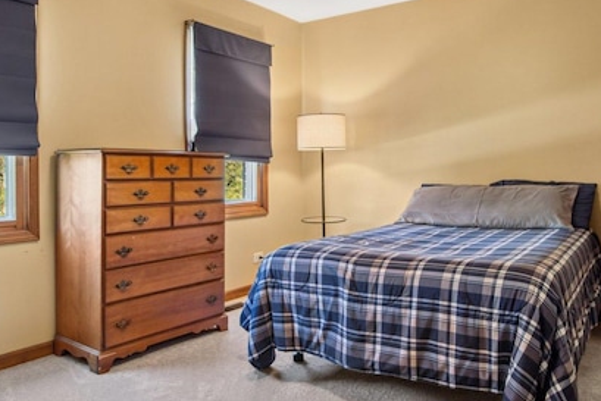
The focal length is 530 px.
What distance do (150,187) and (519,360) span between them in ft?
6.65

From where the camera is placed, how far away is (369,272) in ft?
7.59

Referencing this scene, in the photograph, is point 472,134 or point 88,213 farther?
point 472,134

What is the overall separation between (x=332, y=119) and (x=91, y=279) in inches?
89.7

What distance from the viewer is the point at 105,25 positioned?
3216mm

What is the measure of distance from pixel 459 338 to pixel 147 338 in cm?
171

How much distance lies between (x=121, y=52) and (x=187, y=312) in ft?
5.47

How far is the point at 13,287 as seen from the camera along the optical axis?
2.82m

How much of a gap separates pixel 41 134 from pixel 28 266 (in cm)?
73

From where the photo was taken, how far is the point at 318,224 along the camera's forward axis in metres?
4.84

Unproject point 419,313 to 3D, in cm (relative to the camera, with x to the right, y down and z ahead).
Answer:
(49, 47, 217)

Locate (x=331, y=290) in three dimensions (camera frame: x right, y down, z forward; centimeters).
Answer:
(14, 41, 242)

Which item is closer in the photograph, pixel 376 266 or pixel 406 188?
pixel 376 266

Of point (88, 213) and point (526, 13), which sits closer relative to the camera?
point (88, 213)

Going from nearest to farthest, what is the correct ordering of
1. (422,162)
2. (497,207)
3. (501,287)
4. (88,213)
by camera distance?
(501,287) → (88,213) → (497,207) → (422,162)

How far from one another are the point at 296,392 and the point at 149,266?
3.57 feet

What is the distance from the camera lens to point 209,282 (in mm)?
3280

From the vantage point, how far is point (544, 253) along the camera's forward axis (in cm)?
241

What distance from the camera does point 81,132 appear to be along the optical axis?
3118mm

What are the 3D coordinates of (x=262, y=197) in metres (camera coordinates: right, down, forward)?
(-0.33, -0.03, 4.51)

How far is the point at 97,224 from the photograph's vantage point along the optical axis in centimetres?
271

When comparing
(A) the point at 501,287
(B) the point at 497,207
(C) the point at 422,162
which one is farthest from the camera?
(C) the point at 422,162

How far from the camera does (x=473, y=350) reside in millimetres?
2048
